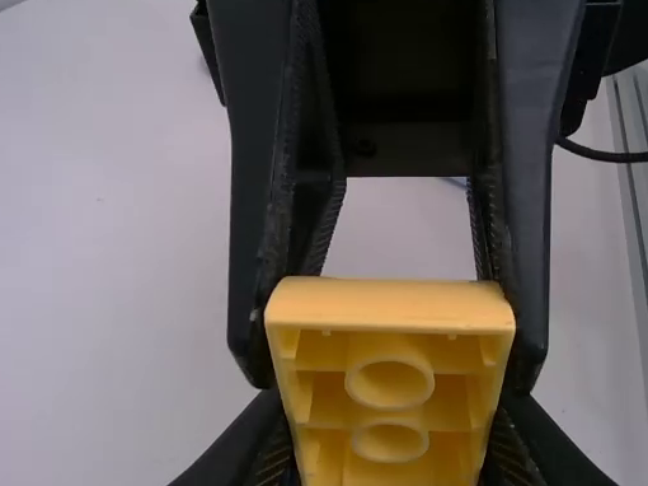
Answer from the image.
What move in the plane at right angles to the fingers makes the tool tip face the block located at (390, 389) head-on?
=> 0 mm to the left, 15 mm up
